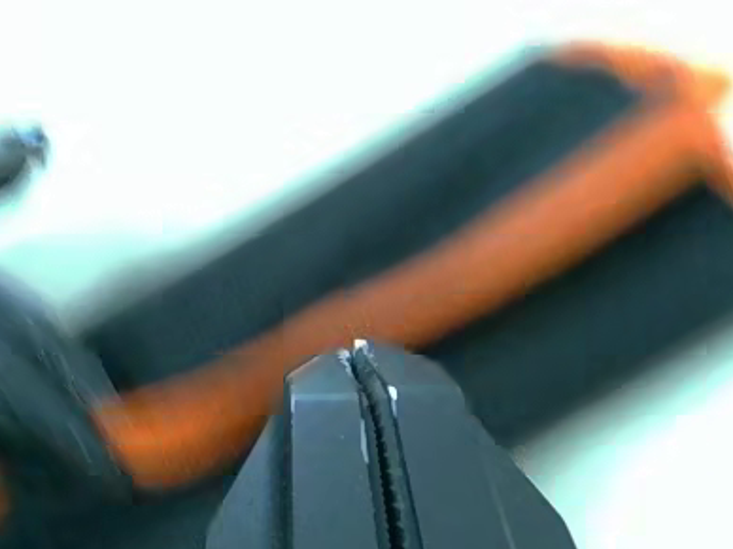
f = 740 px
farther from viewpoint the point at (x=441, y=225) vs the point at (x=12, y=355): The point at (x=441, y=225).
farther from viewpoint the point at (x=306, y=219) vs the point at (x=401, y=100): The point at (x=401, y=100).
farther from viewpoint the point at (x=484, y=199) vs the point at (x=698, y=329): The point at (x=484, y=199).
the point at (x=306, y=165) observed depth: 19.1 cm.
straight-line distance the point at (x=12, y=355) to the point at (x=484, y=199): 9.2 cm.
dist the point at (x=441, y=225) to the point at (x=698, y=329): 4.9 cm.
